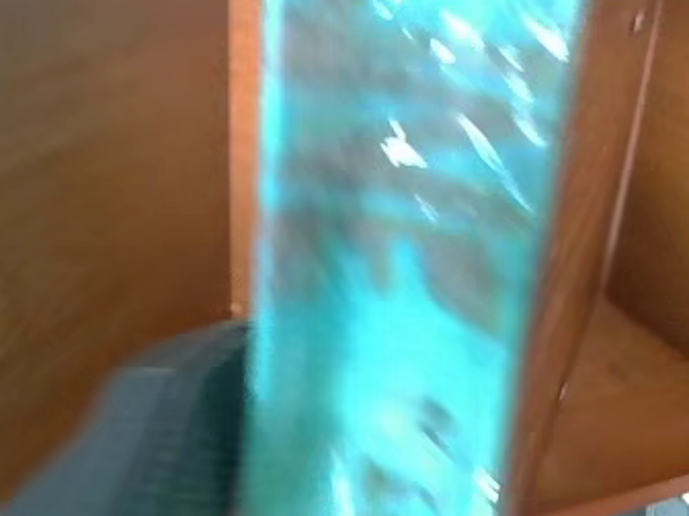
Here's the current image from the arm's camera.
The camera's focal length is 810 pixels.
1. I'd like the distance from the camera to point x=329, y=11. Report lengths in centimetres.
Maybe 7.6cm.
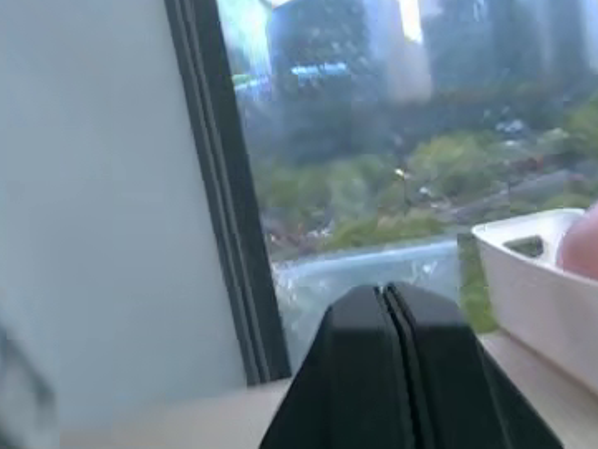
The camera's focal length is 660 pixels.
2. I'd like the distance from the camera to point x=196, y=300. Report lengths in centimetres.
Maybe 71.6cm.
